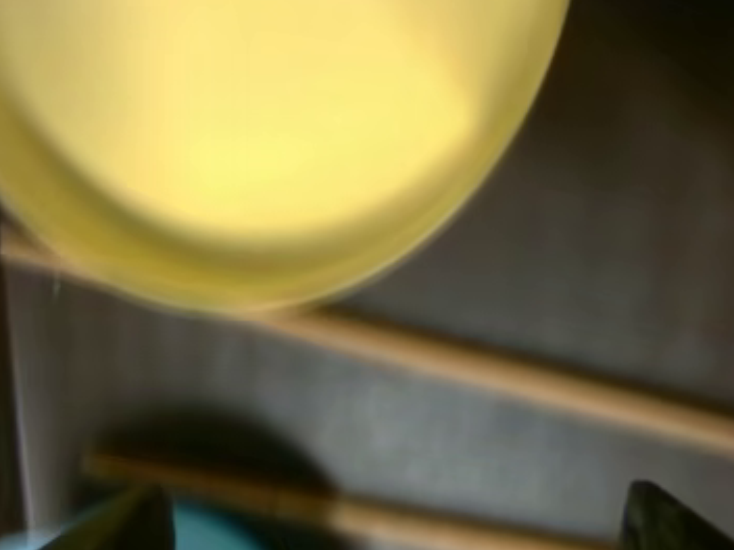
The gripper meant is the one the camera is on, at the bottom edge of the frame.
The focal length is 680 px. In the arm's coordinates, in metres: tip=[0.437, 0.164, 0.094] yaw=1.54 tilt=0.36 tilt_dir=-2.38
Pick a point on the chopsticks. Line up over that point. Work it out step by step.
Chopsticks: pixel (561, 390)
Where the gripper would land: (482, 357)
Error right in the picture: about 0.022 m
Error up in the picture: about -0.008 m
Picture right, in the arm's axes = (cos(yaw), sin(yaw)) = (cos(1.54), sin(1.54)) = (0.031, 1.000)
Picture up, in the arm's axes = (-sin(yaw), cos(yaw)) = (-1.000, 0.031)
Move = error right * picture right + error up * picture up = 0.022 * (0.031, 1.000) + (-0.008) * (-1.000, 0.031) = (0.009, 0.022) m
Goal = tip + move = (0.437, 0.164) + (0.009, 0.022) = (0.446, 0.186) m
Distance to move = sqrt(0.009^2 + 0.022^2) = 0.024 m
Lined up to begin with (within 0.02 m)? 0.024 >= 0.02, so no
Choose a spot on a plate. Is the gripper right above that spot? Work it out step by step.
Plate: pixel (240, 90)
Where the gripper would land: (482, 357)
Error right in the picture: about -0.070 m
Error up in the picture: about 0.073 m
Picture right, in the arm's axes = (cos(yaw), sin(yaw)) = (cos(1.54), sin(1.54)) = (0.031, 1.000)
Picture up, in the arm's axes = (-sin(yaw), cos(yaw)) = (-1.000, 0.031)
Move = error right * picture right + error up * picture up = -0.070 * (0.031, 1.000) + 0.073 * (-1.000, 0.031) = (-0.075, -0.068) m
Goal = tip + move = (0.437, 0.164) + (-0.075, -0.068) = (0.362, 0.096) m
Distance to move = sqrt((-0.075)^2 + (-0.068)^2) = 0.101 m
Lined up (within 0.02 m)? 0.101 >= 0.02, so no
